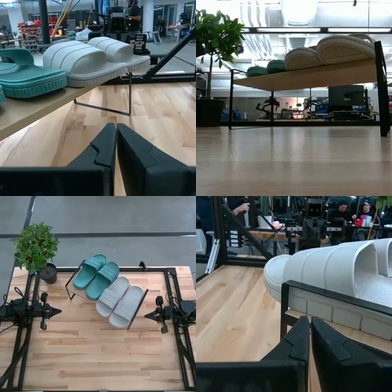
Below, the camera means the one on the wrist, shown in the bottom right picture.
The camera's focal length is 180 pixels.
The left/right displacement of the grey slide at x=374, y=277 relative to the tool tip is 8.1cm right.
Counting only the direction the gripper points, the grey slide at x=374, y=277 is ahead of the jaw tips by 10.7cm.
